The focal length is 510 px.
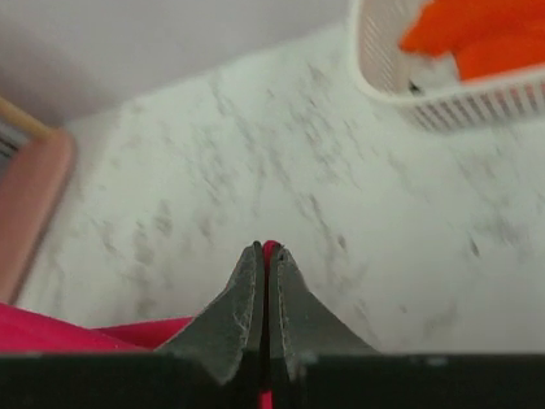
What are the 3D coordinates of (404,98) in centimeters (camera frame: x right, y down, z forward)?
(11.5, -9.3, 44.0)

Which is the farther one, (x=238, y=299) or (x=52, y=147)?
(x=52, y=147)

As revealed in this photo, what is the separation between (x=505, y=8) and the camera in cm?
46.3

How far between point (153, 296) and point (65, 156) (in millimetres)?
354

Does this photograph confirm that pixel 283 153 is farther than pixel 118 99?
No

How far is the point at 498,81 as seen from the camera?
0.40 meters

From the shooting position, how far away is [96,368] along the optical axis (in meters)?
0.03

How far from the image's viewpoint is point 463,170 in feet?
1.56

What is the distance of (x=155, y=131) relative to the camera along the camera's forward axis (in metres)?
0.78

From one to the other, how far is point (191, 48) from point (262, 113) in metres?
0.17

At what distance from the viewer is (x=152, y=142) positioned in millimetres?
766

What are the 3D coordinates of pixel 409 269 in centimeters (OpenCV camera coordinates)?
(12.4, 5.9, 46.1)

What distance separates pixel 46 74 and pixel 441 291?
703 mm

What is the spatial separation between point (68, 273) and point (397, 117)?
0.51m

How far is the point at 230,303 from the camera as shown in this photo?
101 mm

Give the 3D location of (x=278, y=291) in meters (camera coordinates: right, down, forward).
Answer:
(0.001, 0.018, 0.108)

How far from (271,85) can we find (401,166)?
245 millimetres

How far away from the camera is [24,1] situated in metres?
0.69

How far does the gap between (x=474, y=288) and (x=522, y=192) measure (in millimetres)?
95

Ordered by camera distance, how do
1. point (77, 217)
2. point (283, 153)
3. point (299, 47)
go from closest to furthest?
point (283, 153) < point (299, 47) < point (77, 217)

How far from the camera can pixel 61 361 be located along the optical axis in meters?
0.04

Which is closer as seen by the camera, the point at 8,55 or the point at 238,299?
the point at 238,299

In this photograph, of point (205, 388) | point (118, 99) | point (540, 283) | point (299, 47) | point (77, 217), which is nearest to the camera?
point (205, 388)
